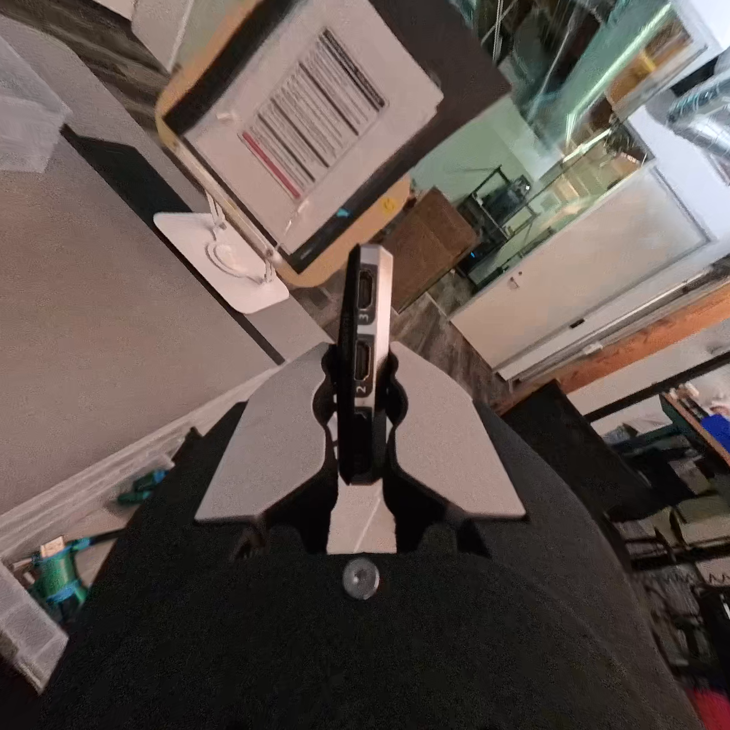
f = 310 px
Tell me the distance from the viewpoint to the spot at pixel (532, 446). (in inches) about 32.1 inches
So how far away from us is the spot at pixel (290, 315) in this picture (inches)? about 24.7 inches
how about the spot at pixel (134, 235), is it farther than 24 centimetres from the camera yes
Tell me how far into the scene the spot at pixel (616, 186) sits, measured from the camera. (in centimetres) about 297.8 centimetres
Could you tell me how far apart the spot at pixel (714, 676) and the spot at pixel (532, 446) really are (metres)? about 3.786 metres
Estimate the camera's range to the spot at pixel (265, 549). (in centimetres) about 6.5 centimetres
